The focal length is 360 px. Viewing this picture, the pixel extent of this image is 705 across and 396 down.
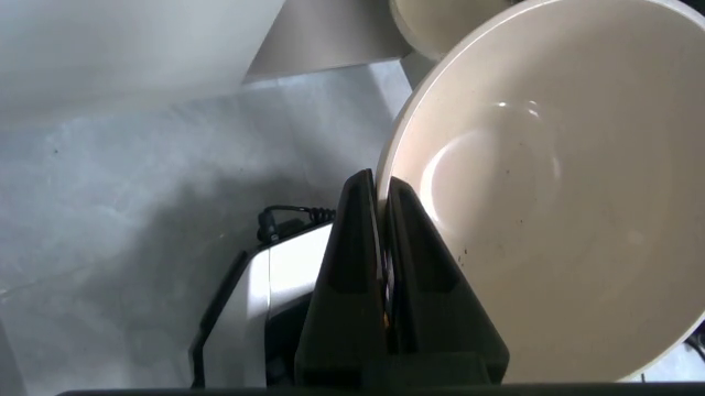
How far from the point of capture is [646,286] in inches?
6.09

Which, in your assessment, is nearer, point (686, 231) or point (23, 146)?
point (686, 231)

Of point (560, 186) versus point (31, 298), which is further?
point (31, 298)

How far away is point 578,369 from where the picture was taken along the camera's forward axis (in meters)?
0.151

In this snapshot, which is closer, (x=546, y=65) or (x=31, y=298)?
(x=546, y=65)

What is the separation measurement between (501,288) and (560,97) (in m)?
0.090

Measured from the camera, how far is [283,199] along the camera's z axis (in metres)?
0.758

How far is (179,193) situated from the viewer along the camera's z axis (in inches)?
26.13

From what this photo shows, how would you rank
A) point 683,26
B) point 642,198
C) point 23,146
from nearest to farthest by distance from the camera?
point 683,26 < point 642,198 < point 23,146

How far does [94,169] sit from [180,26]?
38.1cm

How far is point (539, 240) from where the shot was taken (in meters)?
0.173

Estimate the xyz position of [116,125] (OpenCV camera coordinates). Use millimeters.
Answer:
(-409, -131, 618)

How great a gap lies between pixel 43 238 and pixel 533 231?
70.3 centimetres

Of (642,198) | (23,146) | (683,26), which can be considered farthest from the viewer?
(23,146)

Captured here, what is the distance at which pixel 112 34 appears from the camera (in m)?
0.331

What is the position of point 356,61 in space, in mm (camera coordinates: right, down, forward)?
(9, -287, 731)

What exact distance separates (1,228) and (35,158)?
0.116 meters

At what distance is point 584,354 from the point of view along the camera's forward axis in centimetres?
15.4

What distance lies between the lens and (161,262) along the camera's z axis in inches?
25.49

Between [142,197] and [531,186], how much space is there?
2.140 feet

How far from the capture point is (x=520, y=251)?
17.3cm

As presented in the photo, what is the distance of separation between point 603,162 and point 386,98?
760 mm

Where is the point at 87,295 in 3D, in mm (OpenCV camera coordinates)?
(-443, 157, 595)
